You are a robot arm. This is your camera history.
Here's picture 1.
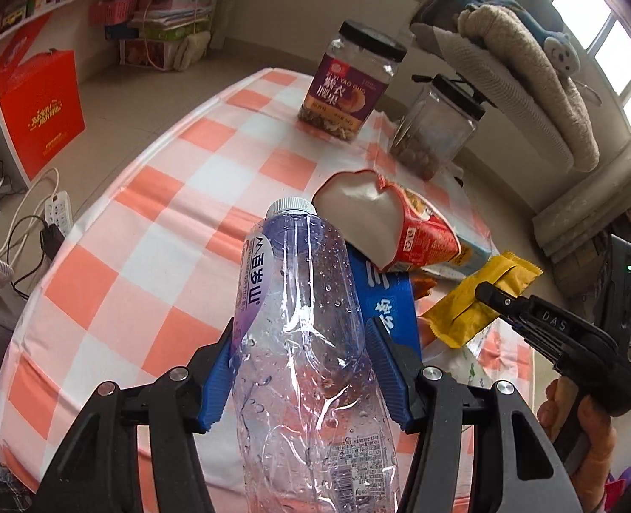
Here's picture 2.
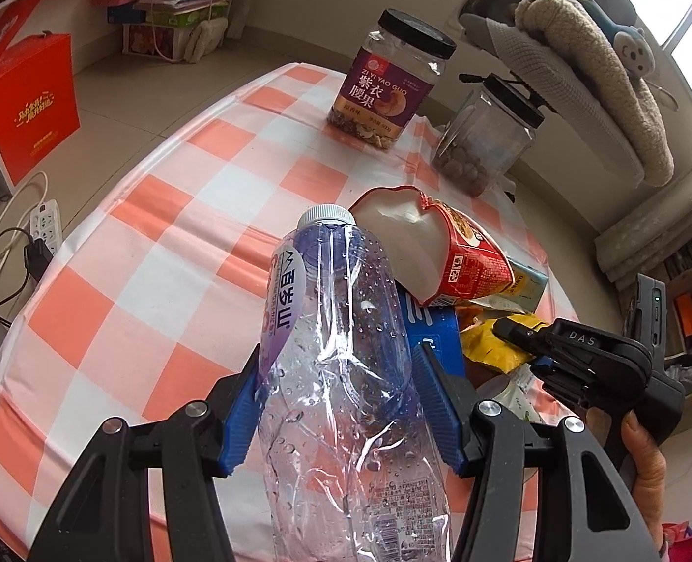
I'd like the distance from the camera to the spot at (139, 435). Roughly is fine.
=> 66 millimeters.
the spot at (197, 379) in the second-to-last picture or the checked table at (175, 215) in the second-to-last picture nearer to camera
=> The spot at (197, 379) in the second-to-last picture.
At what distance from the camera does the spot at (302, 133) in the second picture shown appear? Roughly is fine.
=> 321 millimeters.
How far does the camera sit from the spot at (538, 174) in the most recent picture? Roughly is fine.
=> 1141 millimeters.
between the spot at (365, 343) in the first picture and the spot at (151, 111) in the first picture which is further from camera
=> The spot at (151, 111) in the first picture.
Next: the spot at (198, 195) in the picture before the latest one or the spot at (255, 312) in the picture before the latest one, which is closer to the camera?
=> The spot at (255, 312) in the picture before the latest one.
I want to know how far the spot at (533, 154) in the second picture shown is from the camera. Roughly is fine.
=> 1080 millimeters.
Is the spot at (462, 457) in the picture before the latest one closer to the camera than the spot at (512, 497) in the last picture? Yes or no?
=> No.
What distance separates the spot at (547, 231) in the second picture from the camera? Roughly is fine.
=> 1069 millimeters.
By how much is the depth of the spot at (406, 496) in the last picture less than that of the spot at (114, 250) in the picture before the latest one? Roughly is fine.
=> 101 millimeters.
